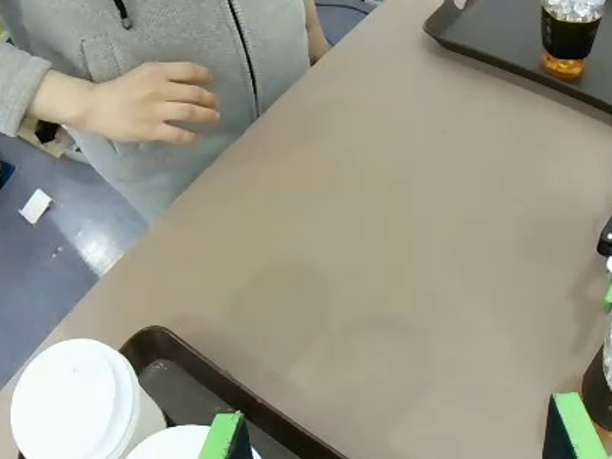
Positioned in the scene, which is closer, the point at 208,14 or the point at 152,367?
the point at 152,367

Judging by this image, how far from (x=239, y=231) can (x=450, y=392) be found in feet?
0.875

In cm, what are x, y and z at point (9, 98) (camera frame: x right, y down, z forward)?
(-29.6, -13.3, 48.6)

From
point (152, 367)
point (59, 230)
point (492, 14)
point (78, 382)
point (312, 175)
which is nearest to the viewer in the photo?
point (78, 382)

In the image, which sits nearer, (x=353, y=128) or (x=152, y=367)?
(x=152, y=367)

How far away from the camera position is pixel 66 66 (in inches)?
22.03

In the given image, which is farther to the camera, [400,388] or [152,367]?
[152,367]

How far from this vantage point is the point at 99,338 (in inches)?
20.52

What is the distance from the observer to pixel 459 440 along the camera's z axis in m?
0.412

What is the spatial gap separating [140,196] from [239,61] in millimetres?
246

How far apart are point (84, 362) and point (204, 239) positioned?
0.868 feet

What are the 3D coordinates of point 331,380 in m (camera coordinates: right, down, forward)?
(0.022, 0.130, 0.461)

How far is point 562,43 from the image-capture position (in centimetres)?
57.2

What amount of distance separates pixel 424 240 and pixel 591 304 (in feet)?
0.566

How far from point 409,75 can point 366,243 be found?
25.6 cm

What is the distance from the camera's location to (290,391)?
1.511ft

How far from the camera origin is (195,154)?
2.283ft

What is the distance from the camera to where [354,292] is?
506 mm

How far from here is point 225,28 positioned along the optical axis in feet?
1.998

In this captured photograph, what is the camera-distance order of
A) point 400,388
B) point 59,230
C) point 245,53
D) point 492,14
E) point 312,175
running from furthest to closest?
point 59,230 > point 492,14 > point 245,53 > point 312,175 > point 400,388

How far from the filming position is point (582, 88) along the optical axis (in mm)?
609

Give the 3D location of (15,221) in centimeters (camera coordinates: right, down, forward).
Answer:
(-111.1, -3.9, 191.2)

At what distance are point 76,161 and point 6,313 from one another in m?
0.679
